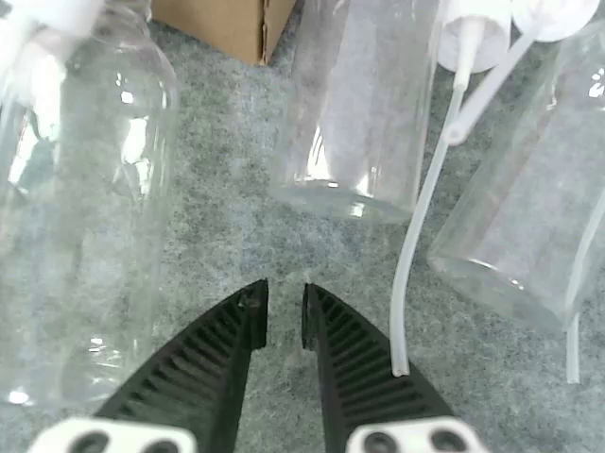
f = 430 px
### Taking 9 centimetres as the threshold, is the point at (375, 295) beyond it from the camera? Write 1 for yes and 0 for no.
1

### So how far away from us is the point at (331, 80) in this picture?
14.9 centimetres

### What distance is the point at (444, 328) from the camera at?
14.5 centimetres

### how far the point at (375, 295) from the point at (331, 80)
7.6 centimetres

### Would you say the point at (582, 347) sits under 30 centimetres away from the camera? Write 1 for yes and 0 for no.
1

### how far the point at (444, 328) from the point at (466, 346)
1.0 centimetres

